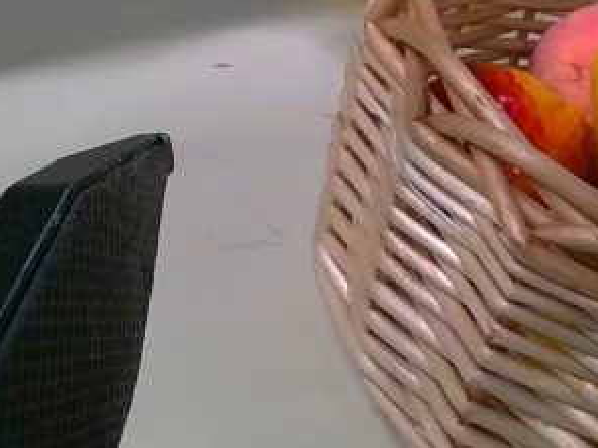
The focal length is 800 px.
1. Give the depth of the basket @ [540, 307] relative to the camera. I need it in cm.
14.1 cm
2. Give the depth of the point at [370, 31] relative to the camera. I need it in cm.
17.4 cm
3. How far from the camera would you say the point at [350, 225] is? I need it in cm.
20.8 cm
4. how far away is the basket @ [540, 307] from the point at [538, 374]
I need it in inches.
0.7 in
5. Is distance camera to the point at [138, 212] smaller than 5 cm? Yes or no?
no
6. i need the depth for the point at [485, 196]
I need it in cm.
14.6 cm
